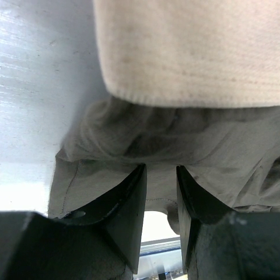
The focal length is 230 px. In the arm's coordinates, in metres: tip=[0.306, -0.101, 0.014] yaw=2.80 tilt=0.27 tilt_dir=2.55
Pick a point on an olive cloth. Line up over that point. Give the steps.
Olive cloth: at (217, 146)
Spot straight below the gripper: (161, 167)
Gap right in the picture ≈ 0.035 m
Gap up in the picture ≈ 0.014 m
Picture right, in the arm's axes = (cos(yaw), sin(yaw)) = (cos(2.80), sin(2.80)) = (-0.942, 0.335)
Picture up, in the arm's axes = (-sin(yaw), cos(yaw)) = (-0.335, -0.942)
Move = gap right · picture right + gap up · picture up = 0.035 · (-0.942, 0.335) + 0.014 · (-0.335, -0.942) = (-0.038, -0.001) m
Target = tip + move = (0.306, -0.101) + (-0.038, -0.001) = (0.268, -0.102) m
Distance to move = √((-0.038)² + (-0.001)²) = 0.038 m
Lined up before moving (within 0.02 m)? 0.038 ≥ 0.02, so no
